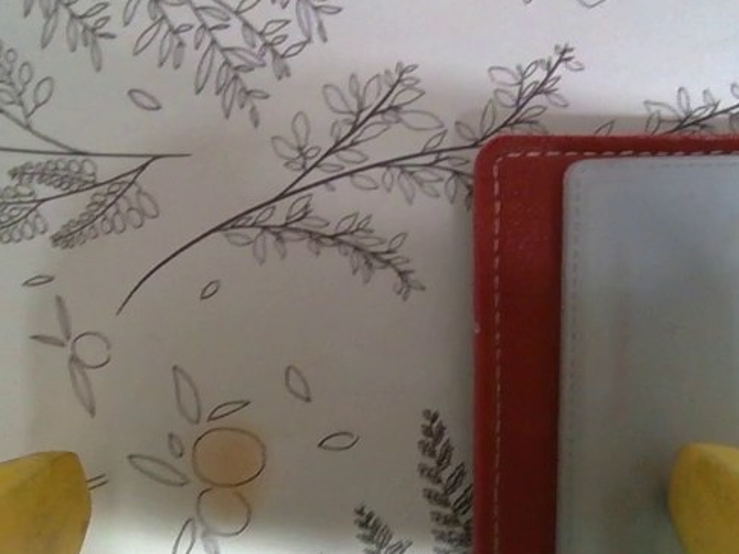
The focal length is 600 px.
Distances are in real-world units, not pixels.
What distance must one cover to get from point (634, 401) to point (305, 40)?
80 mm

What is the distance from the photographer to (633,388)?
0.10 metres

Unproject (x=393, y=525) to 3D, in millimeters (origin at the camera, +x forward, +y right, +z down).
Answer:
(106, 4, 44)

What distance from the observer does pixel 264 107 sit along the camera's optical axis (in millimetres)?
99

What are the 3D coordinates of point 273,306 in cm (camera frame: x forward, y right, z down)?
(10.2, -1.6, 0.5)

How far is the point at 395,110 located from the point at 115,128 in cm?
4.8

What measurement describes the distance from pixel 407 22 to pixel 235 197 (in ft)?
0.13

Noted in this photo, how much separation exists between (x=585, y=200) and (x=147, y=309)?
2.97 inches

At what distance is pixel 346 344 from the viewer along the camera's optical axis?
0.337ft

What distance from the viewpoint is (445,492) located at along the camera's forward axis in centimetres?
10.5

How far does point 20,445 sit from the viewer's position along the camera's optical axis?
10.6 cm

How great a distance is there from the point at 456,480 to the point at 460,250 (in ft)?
0.13

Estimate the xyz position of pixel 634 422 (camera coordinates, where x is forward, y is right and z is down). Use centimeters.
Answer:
(9.7, 4.3, 2.4)

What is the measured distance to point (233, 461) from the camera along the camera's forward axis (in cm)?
10.5

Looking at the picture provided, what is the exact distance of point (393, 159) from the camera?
0.325 feet

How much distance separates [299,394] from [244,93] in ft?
0.17

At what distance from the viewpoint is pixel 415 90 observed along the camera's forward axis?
0.321 ft

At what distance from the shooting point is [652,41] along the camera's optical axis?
0.316 ft
